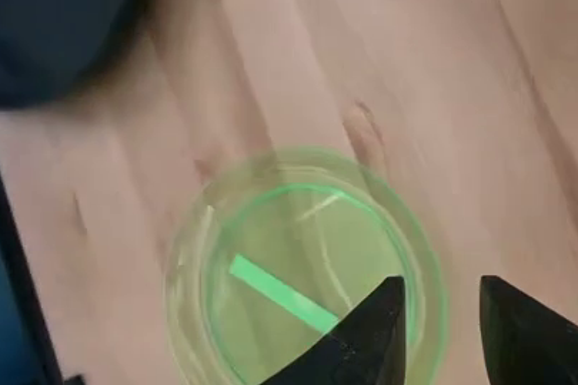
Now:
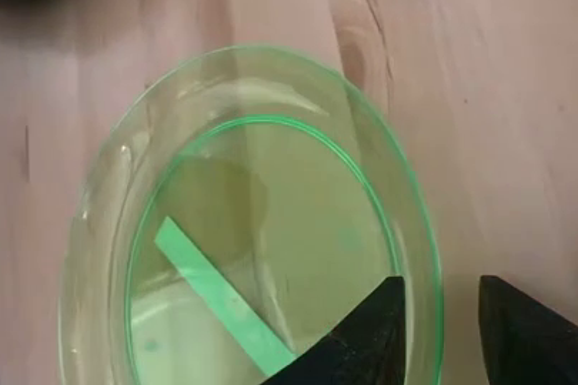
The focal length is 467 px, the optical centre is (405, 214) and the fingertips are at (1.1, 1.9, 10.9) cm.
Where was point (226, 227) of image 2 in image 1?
[285, 256]
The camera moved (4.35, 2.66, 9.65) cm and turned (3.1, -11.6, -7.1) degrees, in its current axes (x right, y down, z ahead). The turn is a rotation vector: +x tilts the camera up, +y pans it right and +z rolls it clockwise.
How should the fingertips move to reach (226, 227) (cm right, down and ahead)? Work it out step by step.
Match in image 1: (285, 256)
Lens distortion: small
Corrected for the turn = (285, 256) rotated by (-3.1, 11.6, 7.1) degrees = (376, 271)
Parallax in x = 376 - 226 = 150 px
Pixels from centre = 376 - 405 = -29 px
Depth = (focal length × move right - pixels from centre × move ahead) / parallax = (467 × 4.35 - (-29) × 9.65) / 150 = (2031.45 - (-279.85)) / 150 = 2311.3 / 150 = 15.4 cm
Right of the camera = (x - centre x) × depth / focal length = (226 - 405) × 15.4 / 467 = -5.9 cm
Down from the camera = (y - centre y) × depth / focal length = (227 - 214) × 15.4 / 467 = 0.4 cm
From the fingertips = (right, down, depth) - fingertips = (-5.9, 0.4, 15.4) - (1.1, 1.9, 10.9) = (-7.0, -1.5, 4.5) cm
Between the fingers? no
